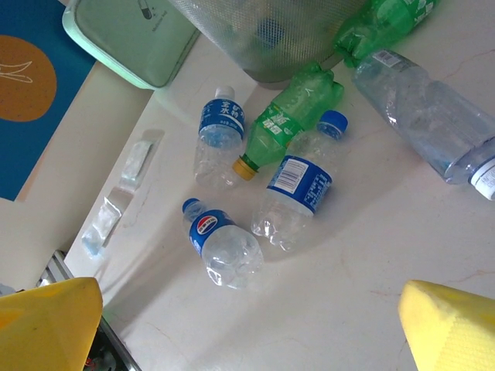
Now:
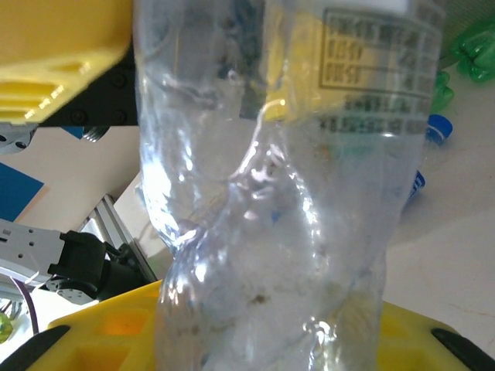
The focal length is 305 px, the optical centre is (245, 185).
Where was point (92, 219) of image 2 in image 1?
[44, 279]
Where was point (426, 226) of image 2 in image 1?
[342, 219]
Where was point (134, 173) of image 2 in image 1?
[83, 222]
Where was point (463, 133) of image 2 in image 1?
[360, 122]
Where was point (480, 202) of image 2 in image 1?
[383, 185]
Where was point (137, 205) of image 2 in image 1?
[85, 254]
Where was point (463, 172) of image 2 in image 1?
[365, 160]
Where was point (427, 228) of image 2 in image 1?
[343, 221]
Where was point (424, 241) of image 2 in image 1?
[342, 234]
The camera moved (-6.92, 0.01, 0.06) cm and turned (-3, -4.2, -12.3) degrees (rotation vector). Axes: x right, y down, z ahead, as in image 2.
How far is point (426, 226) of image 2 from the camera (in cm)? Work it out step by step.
In image 1: (342, 219)
Lens distortion: small
Without the rotation = (342, 219) rotated by (3, 4.2, 12.3) degrees = (358, 226)
Shift in x = 358 - 426 = -68 px
Pixels from centre = 358 - 245 = 113 px
Depth = (focal length * move right - pixels from centre * move ahead) / shift = (305 * (-6.92) - 113 * 0.06) / (-68) = (-2110.6 - 6.78) / (-68) = -2117.38 / (-68) = 31.1 cm
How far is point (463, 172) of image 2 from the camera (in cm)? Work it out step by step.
In image 1: (365, 160)
Lens distortion: small
Without the rotation = (365, 160) rotated by (3, 4.2, 12.3) degrees = (396, 172)
Shift in x = 396 - 463 = -67 px
Pixels from centre = 396 - 245 = 151 px
Depth = (focal length * move right - pixels from centre * move ahead) / shift = (305 * (-6.92) - 151 * 0.06) / (-67) = (-2110.6 - 9.06) / (-67) = -2119.66 / (-67) = 31.6 cm
